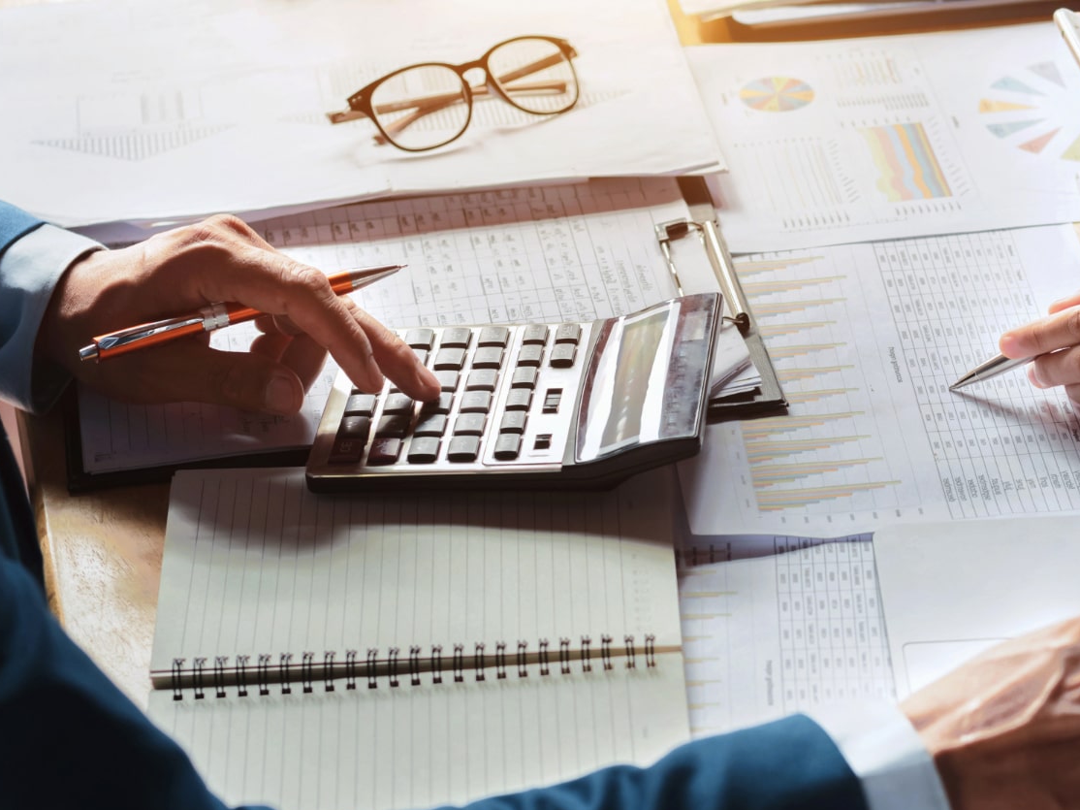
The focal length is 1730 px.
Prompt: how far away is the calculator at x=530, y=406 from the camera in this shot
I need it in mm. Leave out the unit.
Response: 708

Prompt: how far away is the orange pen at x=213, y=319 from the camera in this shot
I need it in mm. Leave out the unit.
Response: 717

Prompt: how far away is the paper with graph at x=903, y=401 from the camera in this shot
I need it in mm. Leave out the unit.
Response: 752

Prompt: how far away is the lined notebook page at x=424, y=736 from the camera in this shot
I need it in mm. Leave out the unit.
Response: 627

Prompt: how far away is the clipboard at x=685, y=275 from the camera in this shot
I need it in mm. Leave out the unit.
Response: 801

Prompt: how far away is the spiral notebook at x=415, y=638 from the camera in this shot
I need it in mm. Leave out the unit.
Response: 651

